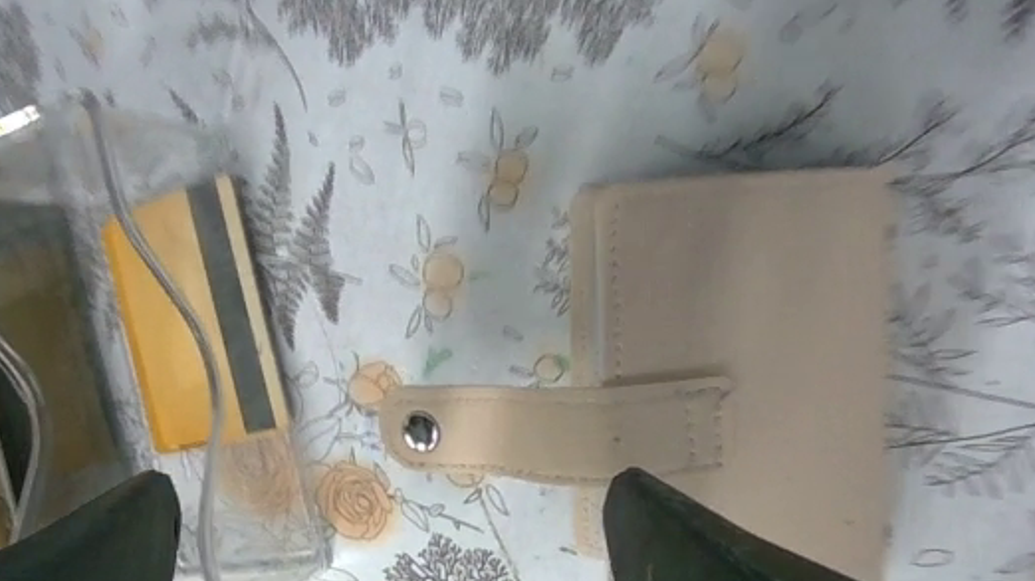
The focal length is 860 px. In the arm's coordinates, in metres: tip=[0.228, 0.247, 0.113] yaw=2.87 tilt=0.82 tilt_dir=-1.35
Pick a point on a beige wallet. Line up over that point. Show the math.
Beige wallet: pixel (728, 264)
Where the gripper would land: (495, 428)
Offset right in the image ≈ 0.046 m
Offset up in the image ≈ 0.037 m
Image right, in the arm's axes = (cos(yaw), sin(yaw)) = (cos(2.87), sin(2.87)) = (-0.963, 0.268)
Image up, in the arm's axes = (-sin(yaw), cos(yaw)) = (-0.268, -0.963)
Move = offset right × image right + offset up × image up = 0.046 × (-0.963, 0.268) + 0.037 × (-0.268, -0.963) = (-0.054, -0.023) m
Target = tip + move = (0.228, 0.247) + (-0.054, -0.023) = (0.174, 0.224) m
Distance to move = √((-0.054)² + (-0.023)²) = 0.059 m
Lined up before the move (within 0.02 m)? 0.059 ≥ 0.02, so no
